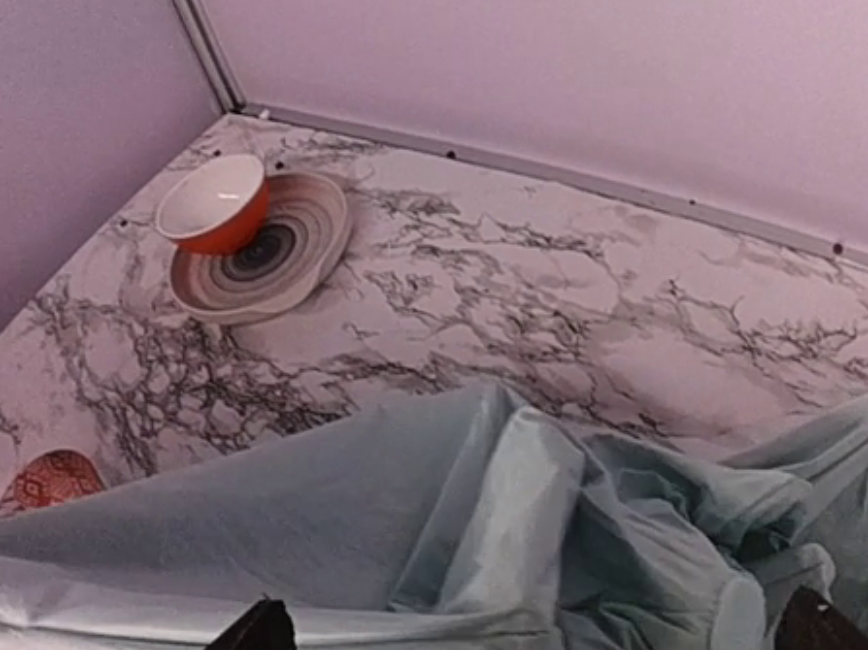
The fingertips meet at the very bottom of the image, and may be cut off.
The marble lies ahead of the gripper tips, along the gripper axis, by 35 centimeters.
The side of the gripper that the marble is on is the right.
